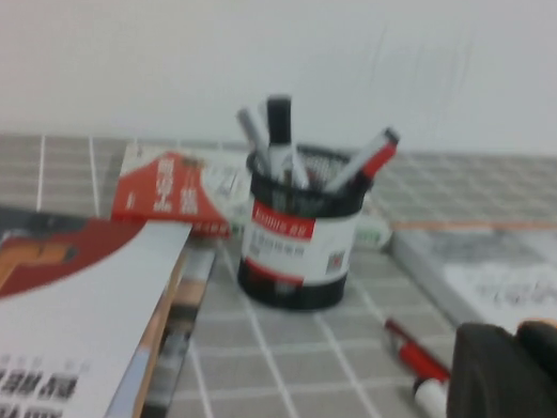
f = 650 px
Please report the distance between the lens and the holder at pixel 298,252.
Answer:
446 mm
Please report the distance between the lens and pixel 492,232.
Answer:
589 mm
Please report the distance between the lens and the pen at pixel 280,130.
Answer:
435 mm
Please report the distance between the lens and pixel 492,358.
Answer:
94 mm
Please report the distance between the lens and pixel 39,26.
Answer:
678 mm
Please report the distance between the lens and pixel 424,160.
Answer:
803 mm
